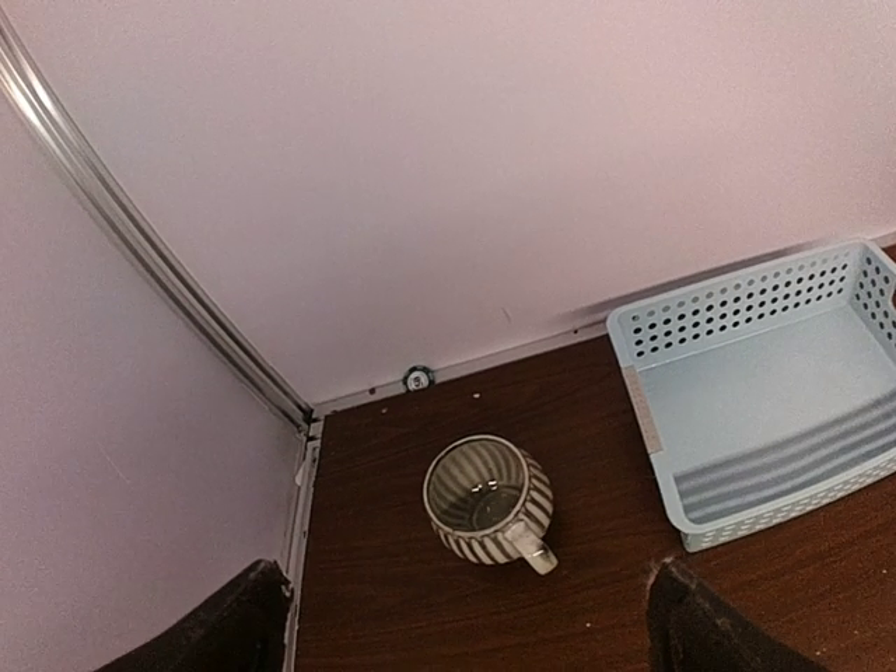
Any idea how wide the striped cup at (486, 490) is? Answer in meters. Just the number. 0.097
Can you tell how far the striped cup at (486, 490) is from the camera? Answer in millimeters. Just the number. 383
